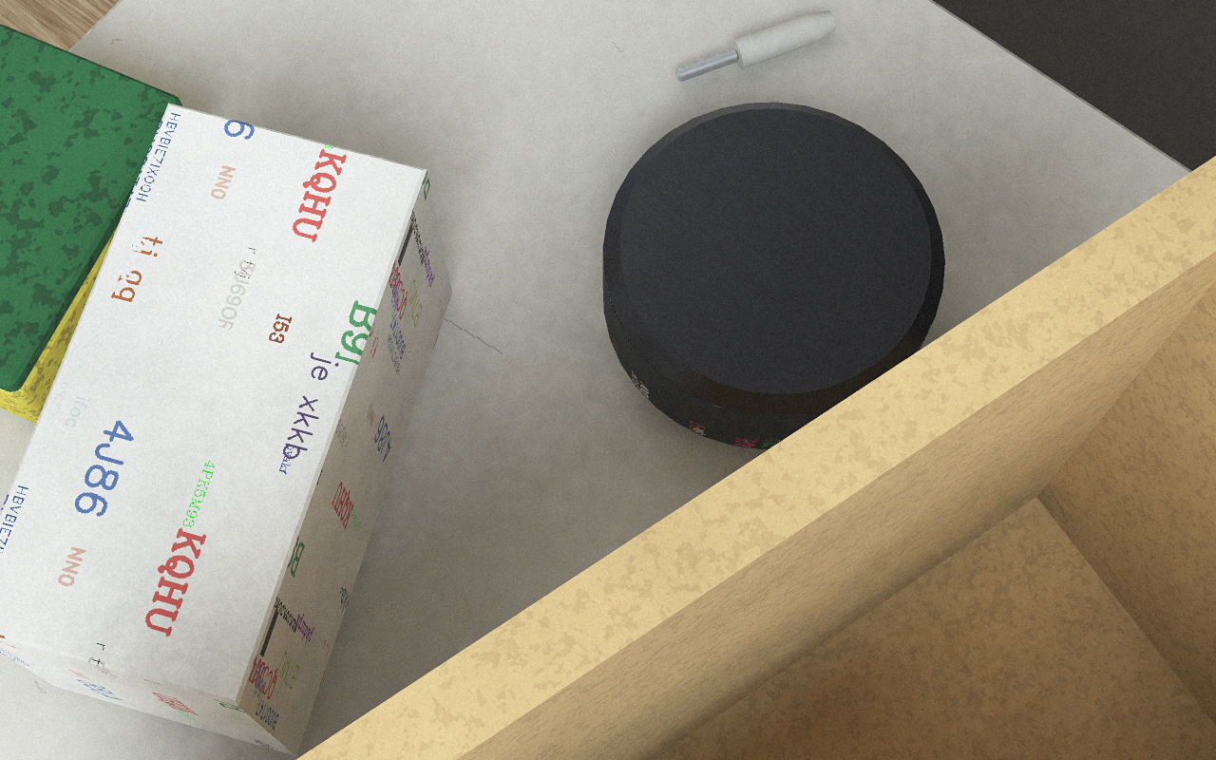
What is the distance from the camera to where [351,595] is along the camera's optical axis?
0.443 meters

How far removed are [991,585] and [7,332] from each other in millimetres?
249

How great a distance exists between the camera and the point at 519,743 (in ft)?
0.932

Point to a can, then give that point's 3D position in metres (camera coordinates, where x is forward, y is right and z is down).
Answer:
[768,269], at (0.436, 0.039, -0.027)

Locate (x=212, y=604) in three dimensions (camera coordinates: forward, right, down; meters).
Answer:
(0.367, -0.082, 0.046)

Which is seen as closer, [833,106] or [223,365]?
[223,365]

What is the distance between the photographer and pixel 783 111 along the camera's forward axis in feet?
1.478

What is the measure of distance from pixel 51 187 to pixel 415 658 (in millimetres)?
149

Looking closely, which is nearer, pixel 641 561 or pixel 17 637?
pixel 641 561

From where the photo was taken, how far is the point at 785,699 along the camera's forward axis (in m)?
0.432

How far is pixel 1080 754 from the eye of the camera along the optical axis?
428 millimetres

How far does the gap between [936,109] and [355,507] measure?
0.642ft

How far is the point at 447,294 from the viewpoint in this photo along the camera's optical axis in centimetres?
46.5

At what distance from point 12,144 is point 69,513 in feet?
0.397

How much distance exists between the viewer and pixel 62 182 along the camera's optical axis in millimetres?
445

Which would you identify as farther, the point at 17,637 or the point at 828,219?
the point at 828,219

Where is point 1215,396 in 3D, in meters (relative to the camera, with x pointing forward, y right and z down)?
(0.341, 0.117, 0.003)

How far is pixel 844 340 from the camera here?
42.9cm
